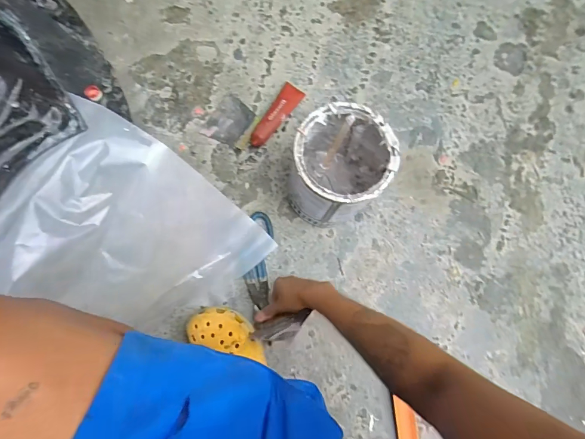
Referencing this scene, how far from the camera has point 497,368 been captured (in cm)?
70.9

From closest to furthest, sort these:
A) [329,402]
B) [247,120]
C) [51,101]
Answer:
1. [51,101]
2. [329,402]
3. [247,120]

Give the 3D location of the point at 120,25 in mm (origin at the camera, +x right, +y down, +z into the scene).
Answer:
(-376, -425, 782)

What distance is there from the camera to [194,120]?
756 millimetres

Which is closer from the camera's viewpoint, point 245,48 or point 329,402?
point 329,402

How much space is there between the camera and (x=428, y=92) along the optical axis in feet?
2.605

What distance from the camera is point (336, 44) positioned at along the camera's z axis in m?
0.807

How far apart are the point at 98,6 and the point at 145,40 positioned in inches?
5.08

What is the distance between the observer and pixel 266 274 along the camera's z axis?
0.707 meters

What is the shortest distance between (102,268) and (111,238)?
0.044 meters

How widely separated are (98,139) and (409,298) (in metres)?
0.611

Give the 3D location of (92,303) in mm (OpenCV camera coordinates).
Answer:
(-282, 118, 505)

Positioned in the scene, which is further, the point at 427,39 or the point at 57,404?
the point at 427,39

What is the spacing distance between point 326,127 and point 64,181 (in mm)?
414

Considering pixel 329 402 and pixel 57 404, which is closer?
pixel 57 404

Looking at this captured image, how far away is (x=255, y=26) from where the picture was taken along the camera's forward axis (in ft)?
2.631

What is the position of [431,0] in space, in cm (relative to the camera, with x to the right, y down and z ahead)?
(32.5, -51.2, 83.8)

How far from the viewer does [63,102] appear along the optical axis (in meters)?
0.479

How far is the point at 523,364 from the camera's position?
714 mm

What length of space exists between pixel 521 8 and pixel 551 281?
63.1 centimetres

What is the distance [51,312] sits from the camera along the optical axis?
30.3cm

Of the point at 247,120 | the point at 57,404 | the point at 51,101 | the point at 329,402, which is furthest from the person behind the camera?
the point at 247,120

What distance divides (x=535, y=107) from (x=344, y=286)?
588 mm
